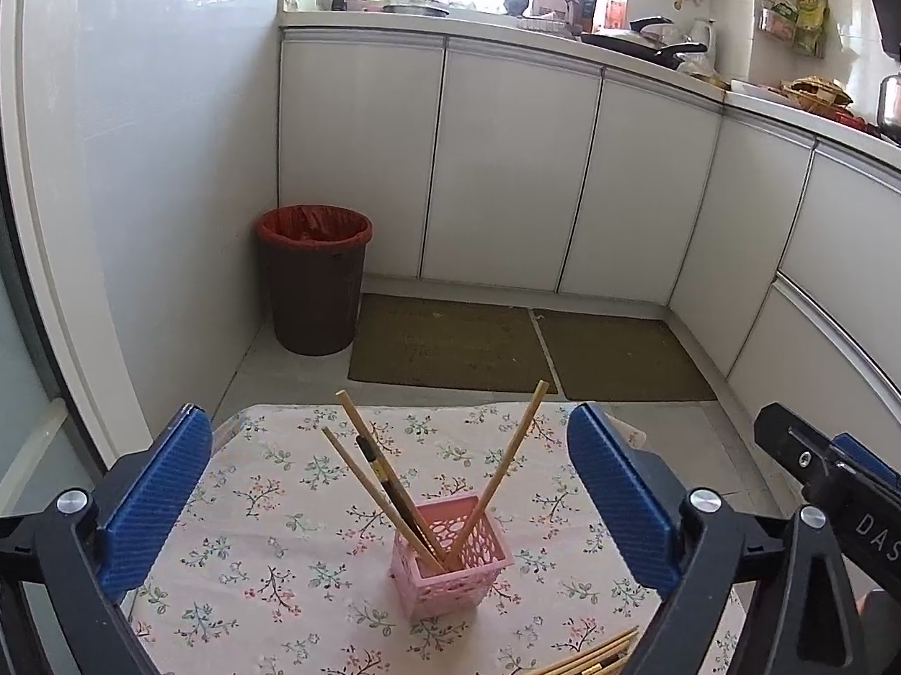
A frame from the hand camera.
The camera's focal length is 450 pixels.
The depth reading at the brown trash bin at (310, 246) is thirty-five inches.
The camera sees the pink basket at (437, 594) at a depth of eleven inches.
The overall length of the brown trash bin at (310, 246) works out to fifteen inches.
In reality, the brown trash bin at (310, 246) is nine inches wide.
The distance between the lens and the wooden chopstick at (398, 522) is eleven inches.
